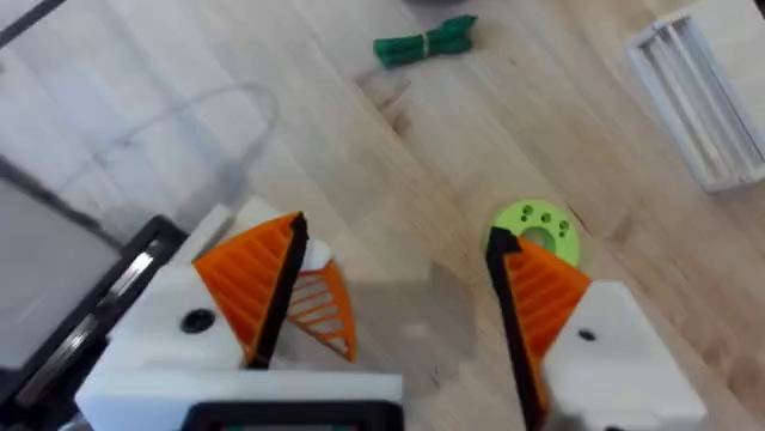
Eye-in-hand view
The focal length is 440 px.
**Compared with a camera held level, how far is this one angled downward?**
79°.

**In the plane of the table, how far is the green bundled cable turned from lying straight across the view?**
16°.

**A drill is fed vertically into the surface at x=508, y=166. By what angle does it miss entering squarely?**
0°.

